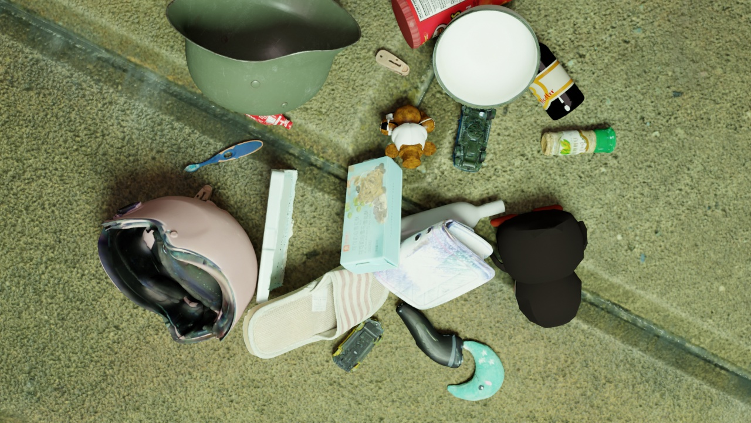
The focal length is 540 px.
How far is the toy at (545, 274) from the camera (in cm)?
84.3
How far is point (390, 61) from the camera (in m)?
0.84
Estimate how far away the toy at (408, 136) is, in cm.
83.2
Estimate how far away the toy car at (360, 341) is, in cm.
91.0
